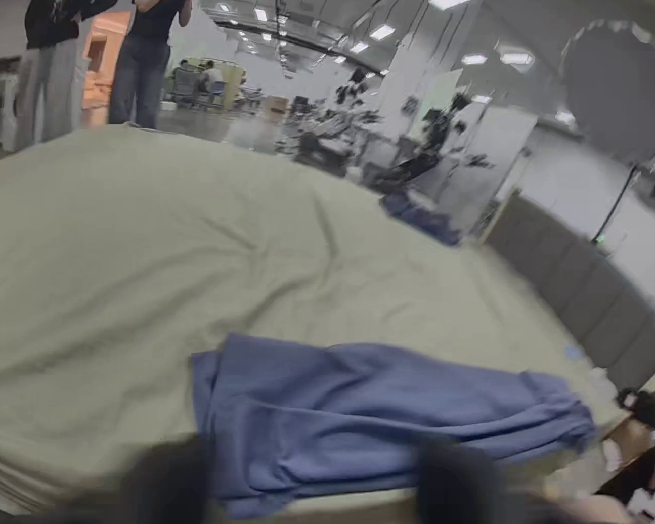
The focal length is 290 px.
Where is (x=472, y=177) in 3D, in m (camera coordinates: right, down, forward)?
(1.774, -1.101, 3.226)

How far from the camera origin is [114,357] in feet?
0.592

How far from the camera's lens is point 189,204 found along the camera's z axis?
0.463 metres

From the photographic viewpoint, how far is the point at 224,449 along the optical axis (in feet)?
0.510

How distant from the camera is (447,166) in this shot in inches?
148.88

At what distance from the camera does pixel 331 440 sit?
0.189 m

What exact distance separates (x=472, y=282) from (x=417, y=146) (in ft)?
8.264

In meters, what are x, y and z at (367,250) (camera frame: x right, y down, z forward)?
(0.083, -0.025, 0.589)

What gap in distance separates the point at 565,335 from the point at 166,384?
125.7cm

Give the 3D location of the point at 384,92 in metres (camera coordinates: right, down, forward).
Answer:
(1.236, -3.738, 5.592)

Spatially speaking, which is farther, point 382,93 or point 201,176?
point 382,93

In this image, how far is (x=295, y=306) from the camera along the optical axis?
331 millimetres

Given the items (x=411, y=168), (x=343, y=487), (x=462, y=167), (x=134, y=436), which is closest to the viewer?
(x=134, y=436)

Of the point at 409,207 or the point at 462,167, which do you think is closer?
the point at 409,207

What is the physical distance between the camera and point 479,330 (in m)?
0.502

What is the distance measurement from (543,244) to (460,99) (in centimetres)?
216.5

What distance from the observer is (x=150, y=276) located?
27.6 centimetres

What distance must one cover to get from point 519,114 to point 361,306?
3.531m

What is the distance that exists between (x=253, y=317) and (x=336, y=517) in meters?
0.205

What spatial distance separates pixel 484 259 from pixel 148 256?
1183mm

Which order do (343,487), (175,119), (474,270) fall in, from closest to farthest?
1. (343,487)
2. (474,270)
3. (175,119)

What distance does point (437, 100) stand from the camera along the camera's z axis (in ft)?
12.317

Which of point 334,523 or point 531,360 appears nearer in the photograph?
point 334,523
